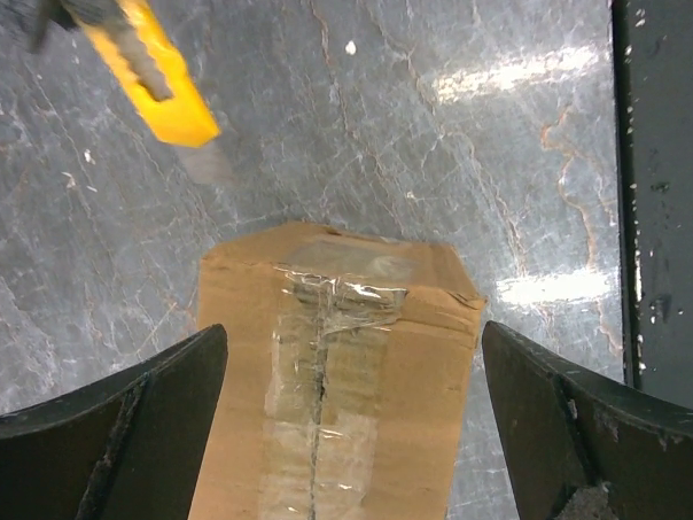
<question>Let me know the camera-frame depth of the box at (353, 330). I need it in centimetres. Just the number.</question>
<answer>17.1</answer>
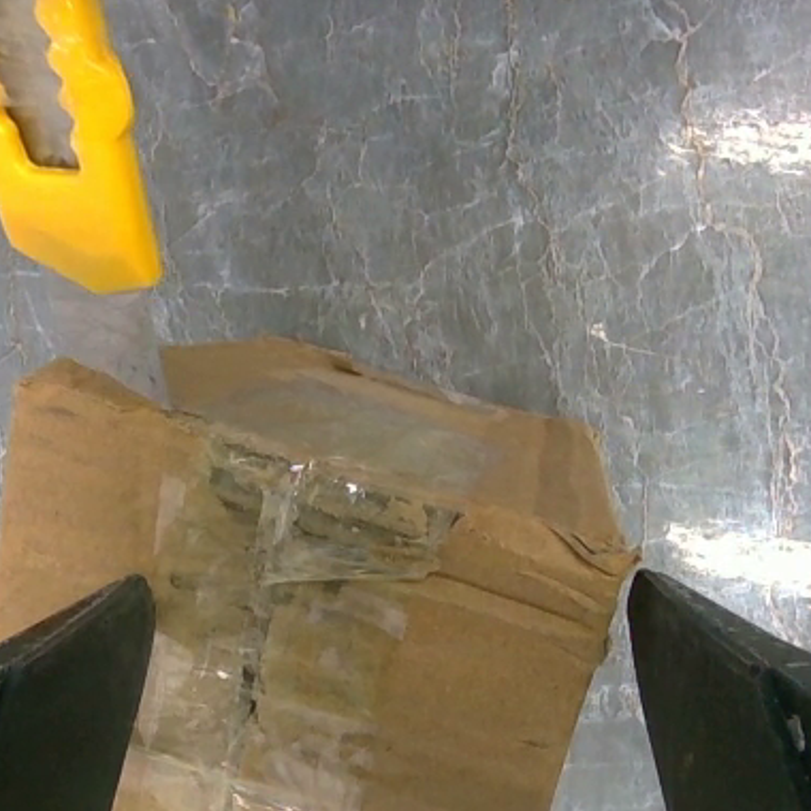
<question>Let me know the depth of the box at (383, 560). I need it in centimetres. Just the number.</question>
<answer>15.6</answer>
